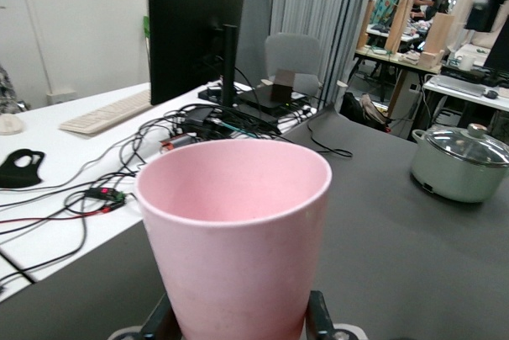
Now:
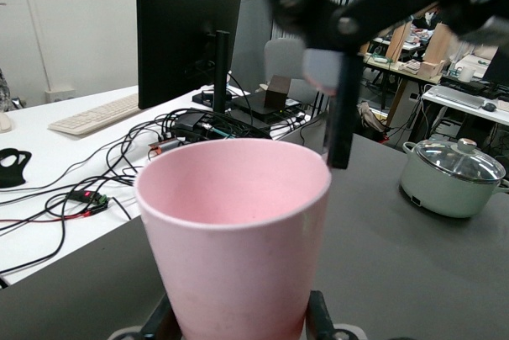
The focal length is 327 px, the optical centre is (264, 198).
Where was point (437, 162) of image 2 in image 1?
[447, 148]
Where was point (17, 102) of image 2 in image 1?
[21, 105]
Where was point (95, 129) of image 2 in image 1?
[105, 127]
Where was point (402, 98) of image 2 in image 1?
[402, 90]
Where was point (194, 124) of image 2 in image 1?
[203, 119]
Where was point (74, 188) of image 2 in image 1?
[91, 186]
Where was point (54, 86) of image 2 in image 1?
[55, 88]
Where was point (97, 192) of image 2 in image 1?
[114, 188]
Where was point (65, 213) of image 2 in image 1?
[84, 210]
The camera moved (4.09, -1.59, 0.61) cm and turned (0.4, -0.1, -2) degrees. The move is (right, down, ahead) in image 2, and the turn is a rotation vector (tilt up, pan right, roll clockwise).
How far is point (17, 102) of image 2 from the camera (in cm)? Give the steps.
Match in image 1: (21, 105)
Lens distortion: small
With the camera's turn undone = (21, 105) rotated by (-0.4, 0.1, 2) degrees = (26, 99)
Parallax in x = 26 − 17 = 9 px, too small to triangulate
Estimated depth ≈ 137.7 cm
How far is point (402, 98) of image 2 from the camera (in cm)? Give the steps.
Match in image 1: (402, 90)
Lens distortion: small
With the camera's turn undone = (402, 90) rotated by (-0.4, 0.1, 2) degrees = (406, 97)
Parallax in x = 406 − 402 = 4 px, too small to triangulate
Estimated depth ≈ 271.8 cm
